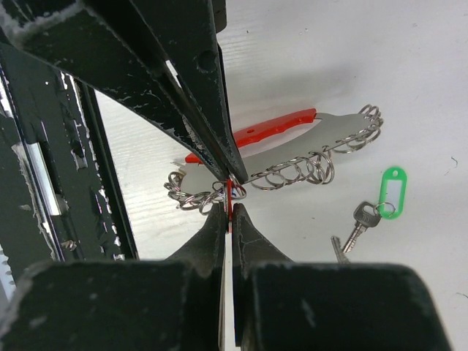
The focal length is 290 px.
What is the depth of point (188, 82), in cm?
10.2
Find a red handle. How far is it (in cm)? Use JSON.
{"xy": [249, 135], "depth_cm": 24.0}
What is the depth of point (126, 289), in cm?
3.2
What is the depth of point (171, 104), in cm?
10.9
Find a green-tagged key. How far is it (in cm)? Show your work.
Location: (392, 188)
Opposite edges: (388, 219), (396, 167)
Span in the image = √((396 − 388)² + (219 − 167)²) = 53 px
Real span ≈ 4.9 cm
Distance from the camera = focal length × real span / span in the image = 290 × 4.9 / 53 = 26.8 cm
